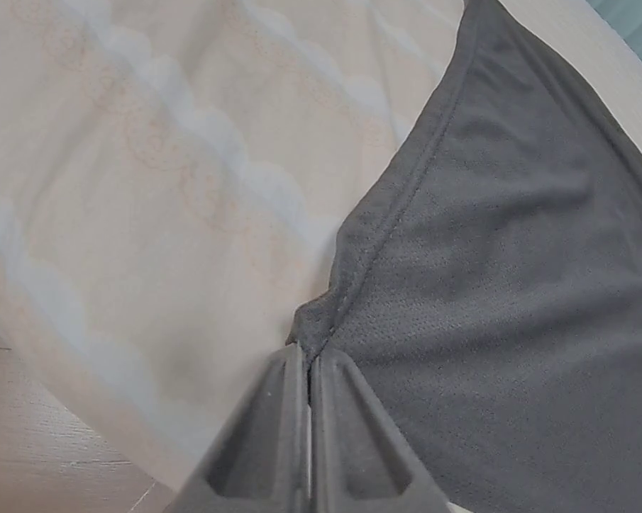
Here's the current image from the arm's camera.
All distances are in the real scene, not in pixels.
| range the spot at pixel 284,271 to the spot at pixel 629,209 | 30.1 cm |
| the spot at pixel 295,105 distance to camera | 14.4 cm |
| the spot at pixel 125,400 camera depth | 9.9 cm |
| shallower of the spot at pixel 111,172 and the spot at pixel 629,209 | the spot at pixel 111,172 |
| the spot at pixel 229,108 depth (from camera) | 12.8 cm |
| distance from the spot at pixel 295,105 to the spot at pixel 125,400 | 12.3 cm |
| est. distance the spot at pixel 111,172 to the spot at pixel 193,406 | 7.5 cm |
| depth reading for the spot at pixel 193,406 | 10.3 cm |
